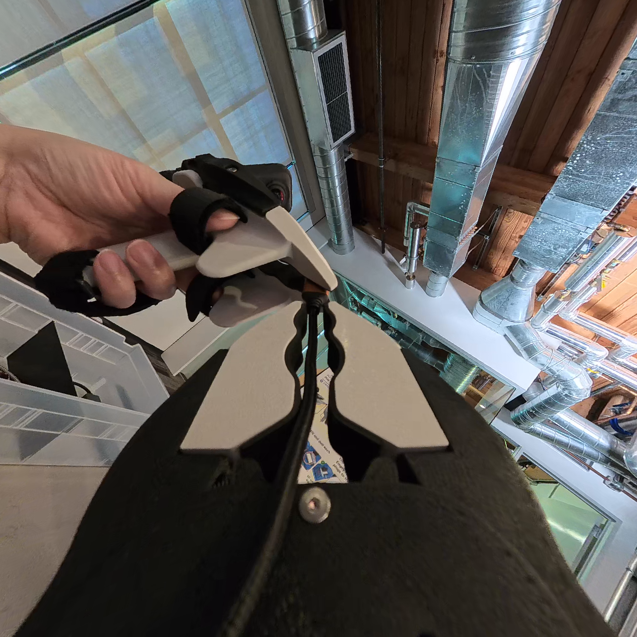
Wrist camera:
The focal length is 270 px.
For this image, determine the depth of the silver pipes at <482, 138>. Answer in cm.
157.9

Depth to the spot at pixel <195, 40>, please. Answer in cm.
211.7

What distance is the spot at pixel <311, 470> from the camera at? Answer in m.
0.431

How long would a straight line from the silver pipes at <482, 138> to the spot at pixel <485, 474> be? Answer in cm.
209.6

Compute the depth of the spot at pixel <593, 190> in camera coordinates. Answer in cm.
145.4

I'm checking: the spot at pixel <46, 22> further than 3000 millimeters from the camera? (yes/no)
No.

